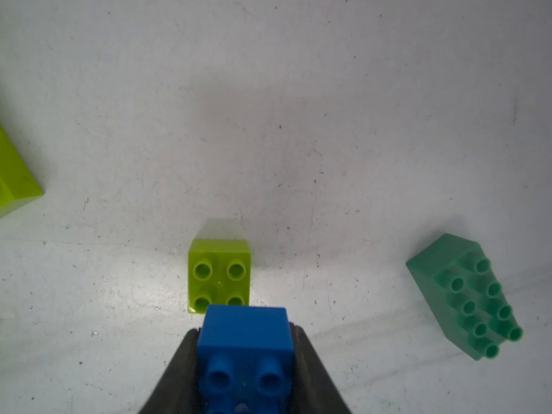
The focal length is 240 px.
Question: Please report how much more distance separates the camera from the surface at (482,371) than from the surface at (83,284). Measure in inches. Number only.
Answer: 2.7

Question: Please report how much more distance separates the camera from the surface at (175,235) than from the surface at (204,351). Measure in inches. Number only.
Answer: 2.0

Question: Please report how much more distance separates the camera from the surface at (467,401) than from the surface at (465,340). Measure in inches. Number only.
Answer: 1.3

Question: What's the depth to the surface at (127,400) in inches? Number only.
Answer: 5.3

